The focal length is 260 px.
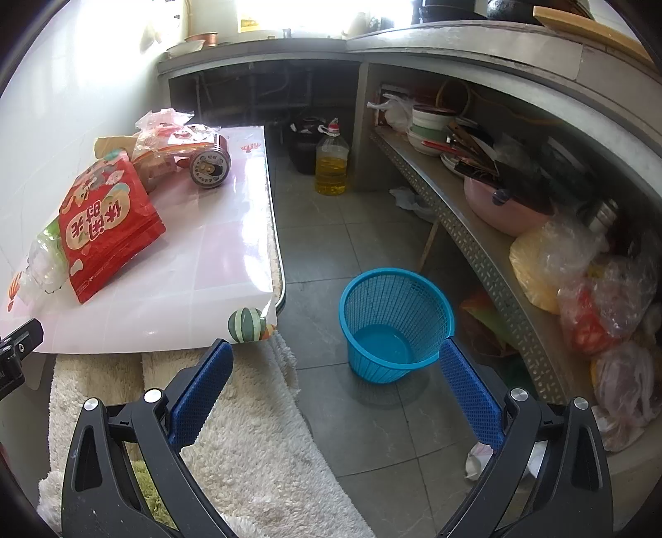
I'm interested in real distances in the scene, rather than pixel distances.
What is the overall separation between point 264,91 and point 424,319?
4.943 ft

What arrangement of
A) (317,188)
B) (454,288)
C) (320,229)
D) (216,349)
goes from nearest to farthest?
(216,349) < (454,288) < (320,229) < (317,188)

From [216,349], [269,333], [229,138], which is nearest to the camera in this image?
[216,349]

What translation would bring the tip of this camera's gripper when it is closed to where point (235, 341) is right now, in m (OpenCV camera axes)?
(-0.080, 0.017, 0.051)

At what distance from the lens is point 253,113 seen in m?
1.31

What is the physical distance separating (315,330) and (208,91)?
1661 millimetres

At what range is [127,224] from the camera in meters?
0.21

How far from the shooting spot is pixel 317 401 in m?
0.58

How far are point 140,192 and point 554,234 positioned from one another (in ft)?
2.17

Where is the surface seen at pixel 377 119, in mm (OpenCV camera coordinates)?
(172, -656, 949)

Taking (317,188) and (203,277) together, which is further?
(317,188)

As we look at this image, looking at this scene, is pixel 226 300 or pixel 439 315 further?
pixel 439 315

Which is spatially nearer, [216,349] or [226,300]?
[216,349]

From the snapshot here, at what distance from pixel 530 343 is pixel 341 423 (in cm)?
45.5

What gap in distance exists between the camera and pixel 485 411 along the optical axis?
0.06 metres

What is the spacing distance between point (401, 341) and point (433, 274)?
1.076 feet

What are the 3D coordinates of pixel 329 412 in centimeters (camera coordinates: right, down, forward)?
(-2.1, 34.4, 55.9)

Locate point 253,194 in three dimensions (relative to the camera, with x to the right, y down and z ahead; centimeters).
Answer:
(-11.4, -10.5, 32.1)

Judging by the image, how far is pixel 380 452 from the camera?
493mm

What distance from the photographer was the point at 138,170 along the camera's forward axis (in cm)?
27.5

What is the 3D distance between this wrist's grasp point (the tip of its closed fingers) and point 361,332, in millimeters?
584

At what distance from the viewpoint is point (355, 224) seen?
1.07 metres

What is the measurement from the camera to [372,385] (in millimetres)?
613

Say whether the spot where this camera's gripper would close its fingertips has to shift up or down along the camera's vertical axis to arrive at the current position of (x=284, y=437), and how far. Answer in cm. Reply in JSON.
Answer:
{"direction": "down", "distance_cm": 9.6}

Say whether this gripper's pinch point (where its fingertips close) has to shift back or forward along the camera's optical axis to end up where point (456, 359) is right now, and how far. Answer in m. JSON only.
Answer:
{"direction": "back", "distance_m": 0.039}

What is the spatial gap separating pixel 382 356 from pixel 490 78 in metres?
0.69

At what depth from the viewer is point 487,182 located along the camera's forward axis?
1.405ft
